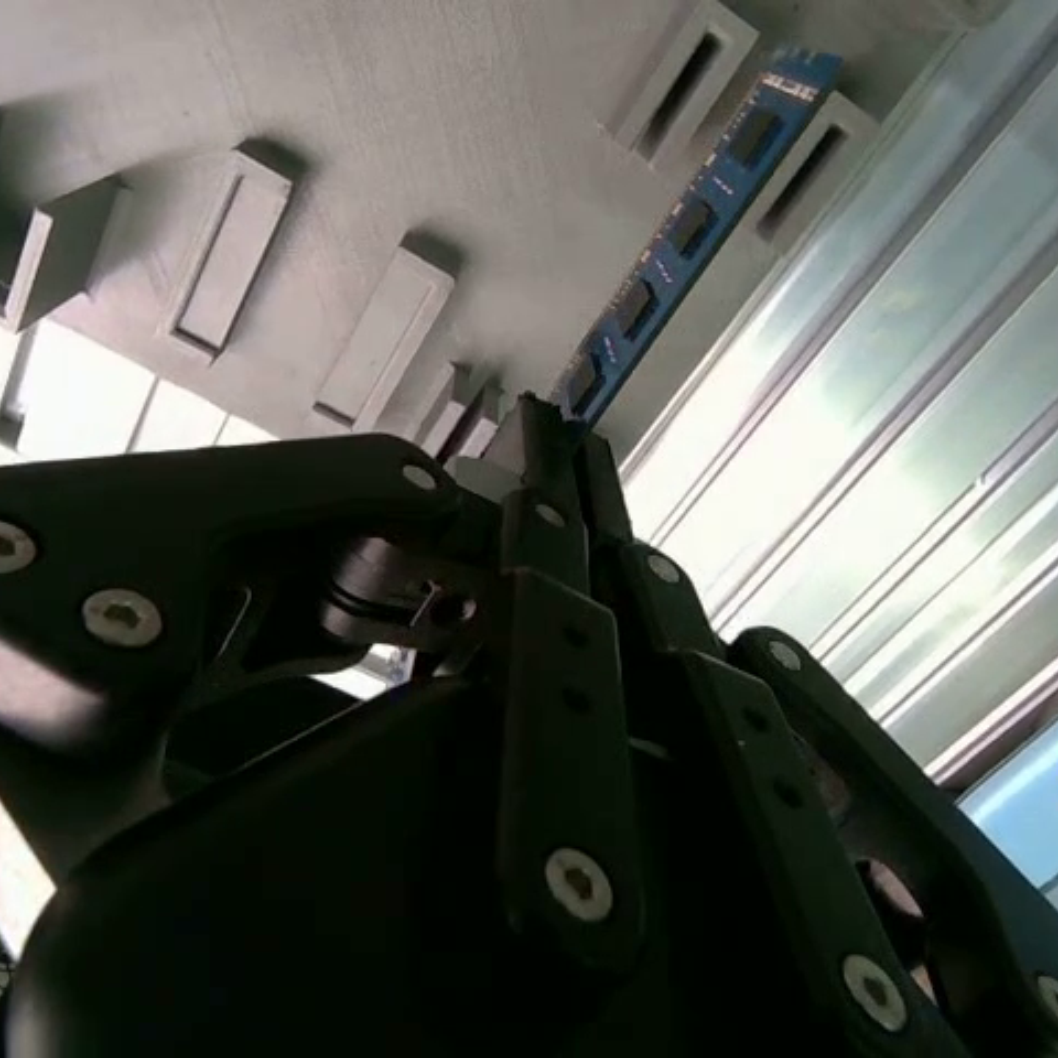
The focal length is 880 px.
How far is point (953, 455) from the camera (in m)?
0.270
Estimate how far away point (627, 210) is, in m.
0.230
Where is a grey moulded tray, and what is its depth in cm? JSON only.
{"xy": [38, 252], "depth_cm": 20.2}
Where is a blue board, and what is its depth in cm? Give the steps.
Pixel: (787, 93)
Edge pixels: (572, 418), (815, 53)
Apparent span = sqrt((815 - 572)^2 + (418 - 53)^2) = 438 px
Actual span: about 7.5 cm
Distance = focal length * actual span / apparent span = 880 * 7.5 / 438 = 15.1 cm
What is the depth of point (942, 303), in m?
0.245
